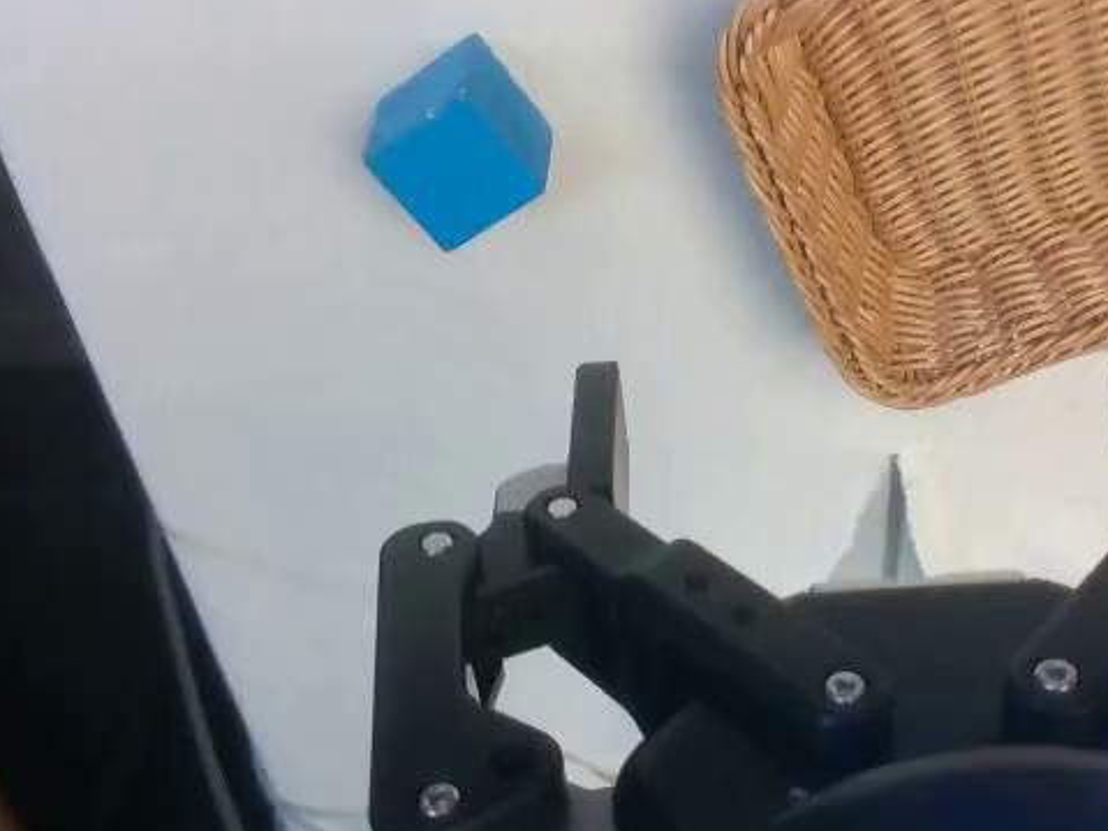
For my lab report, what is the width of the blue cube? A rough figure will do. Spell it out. Three inches.
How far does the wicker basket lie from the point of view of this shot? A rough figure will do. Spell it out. Twenty-three inches.
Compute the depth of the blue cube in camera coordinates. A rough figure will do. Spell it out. Twenty-one inches.
